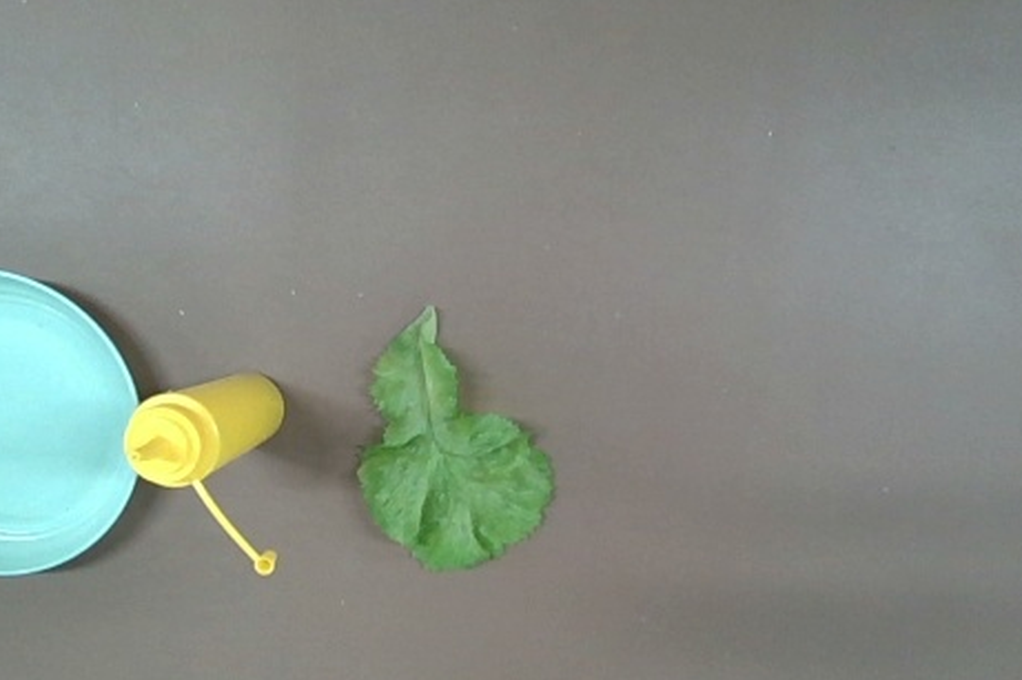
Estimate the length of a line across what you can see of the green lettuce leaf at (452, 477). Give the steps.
Physical size ~ 14.6 cm
Opposite edges: (372, 373), (507, 549)
Size in pixels = sqrt((507 - 372)**2 + (549 - 373)**2) = 222 px
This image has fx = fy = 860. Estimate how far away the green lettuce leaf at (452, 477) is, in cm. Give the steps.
Distance from the camera = focal length * physical size / size in pixels = 860 * 14.6 / 222 = 56.6 cm
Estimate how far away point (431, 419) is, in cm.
55.1
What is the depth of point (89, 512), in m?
0.561
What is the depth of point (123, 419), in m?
0.552
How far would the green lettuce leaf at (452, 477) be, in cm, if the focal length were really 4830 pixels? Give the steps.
Distance from the camera = focal length * physical size / size in pixels = 4830 * 14.6 / 222 = 317.6 cm
